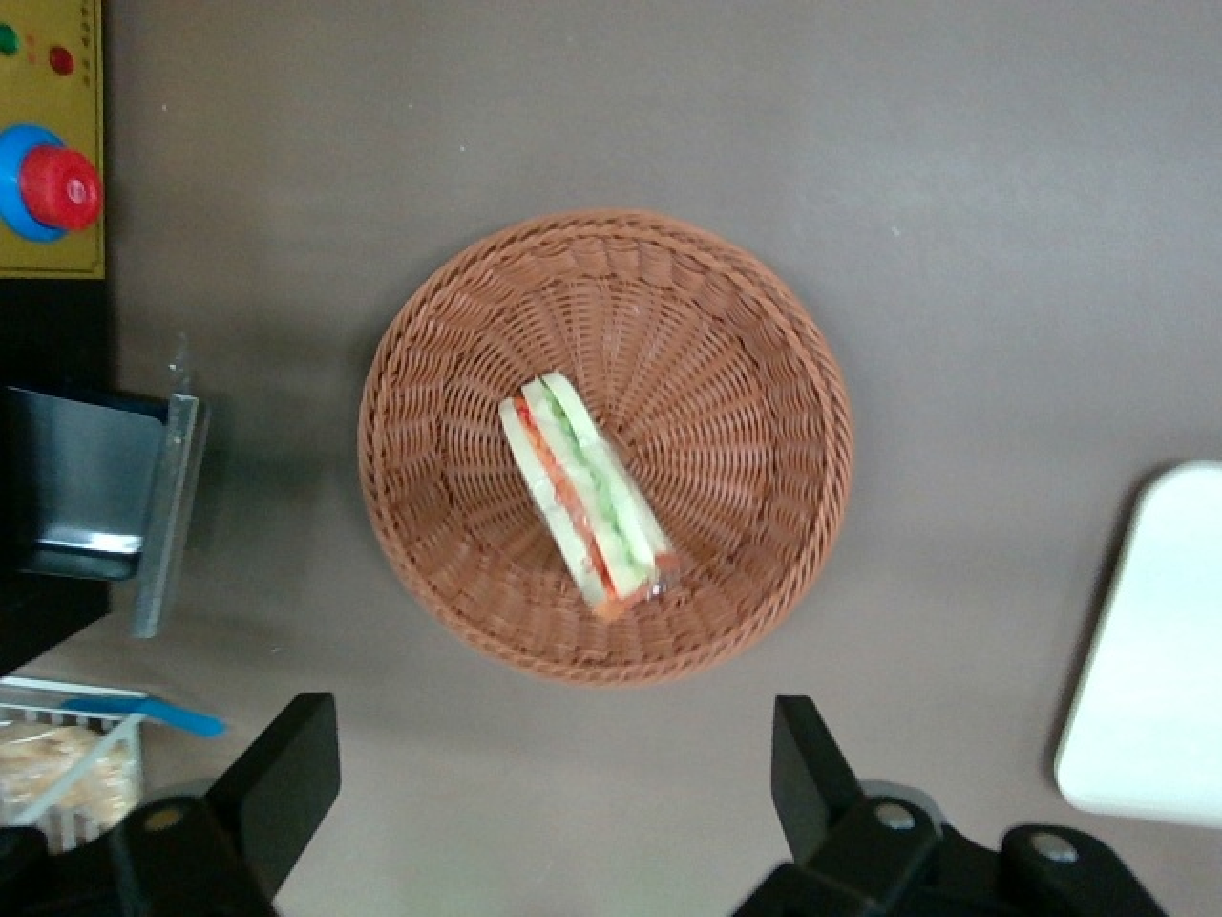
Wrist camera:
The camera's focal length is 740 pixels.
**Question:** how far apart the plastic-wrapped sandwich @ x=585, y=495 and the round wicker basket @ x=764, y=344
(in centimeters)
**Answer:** That's roughly 14.0 centimeters.

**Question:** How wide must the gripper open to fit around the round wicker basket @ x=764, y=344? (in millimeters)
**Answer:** The round wicker basket @ x=764, y=344: about 292 millimeters.

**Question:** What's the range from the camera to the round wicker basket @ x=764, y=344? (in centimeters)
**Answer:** I'd say 43.9 centimeters.

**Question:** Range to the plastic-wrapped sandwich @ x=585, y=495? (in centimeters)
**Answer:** Estimated at 41.2 centimeters.

